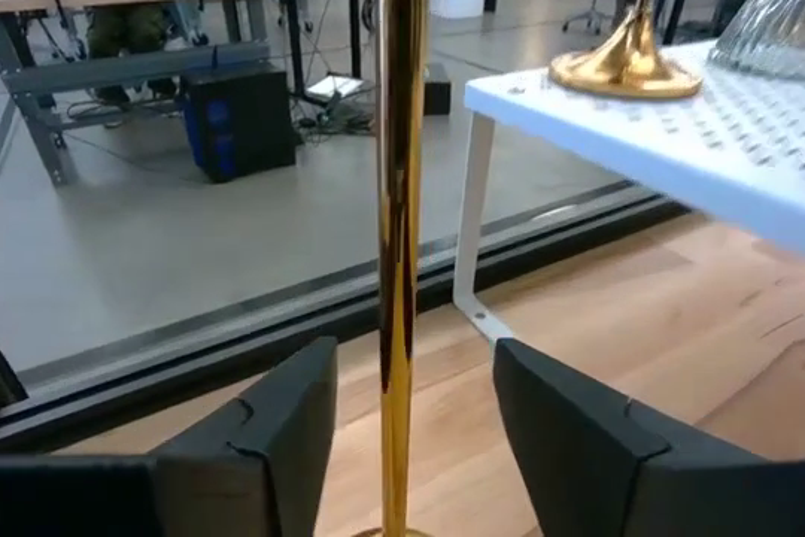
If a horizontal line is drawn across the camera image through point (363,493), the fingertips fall above it.
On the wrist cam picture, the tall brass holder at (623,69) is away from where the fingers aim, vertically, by 68 mm up.
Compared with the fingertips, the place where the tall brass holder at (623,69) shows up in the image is higher.
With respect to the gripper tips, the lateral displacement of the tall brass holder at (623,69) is 99 mm to the right.
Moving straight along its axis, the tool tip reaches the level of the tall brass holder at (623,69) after 132 mm.
